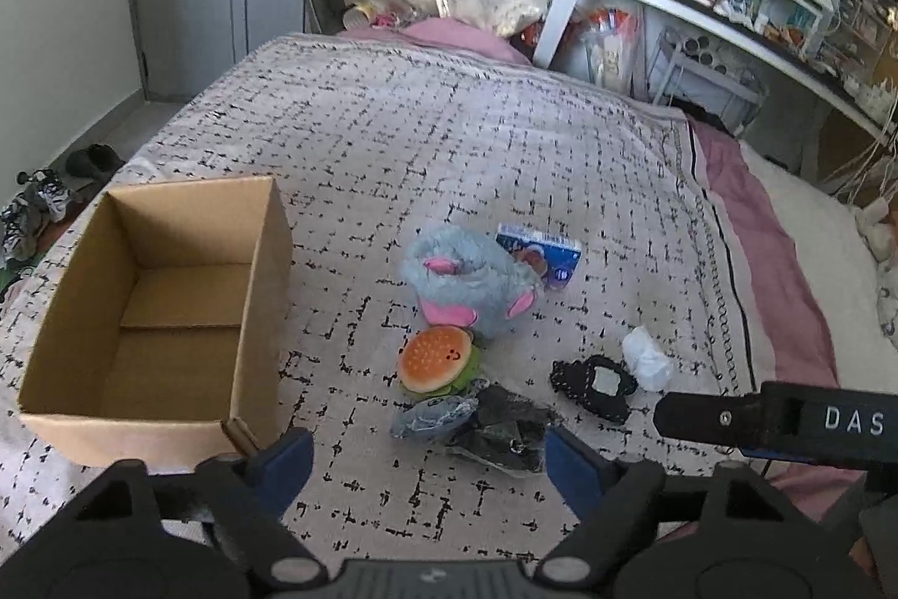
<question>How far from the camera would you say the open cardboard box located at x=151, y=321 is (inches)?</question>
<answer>13.0 in</answer>
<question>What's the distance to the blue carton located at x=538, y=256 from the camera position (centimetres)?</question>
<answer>36.2 cm</answer>
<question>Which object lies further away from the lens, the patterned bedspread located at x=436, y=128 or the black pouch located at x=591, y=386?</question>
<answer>the patterned bedspread</answer>
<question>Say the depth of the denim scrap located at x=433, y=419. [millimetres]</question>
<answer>264 mm</answer>
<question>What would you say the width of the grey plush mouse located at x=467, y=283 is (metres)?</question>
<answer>0.096 m</answer>
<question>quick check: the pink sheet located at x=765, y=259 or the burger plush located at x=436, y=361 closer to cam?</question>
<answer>the burger plush</answer>
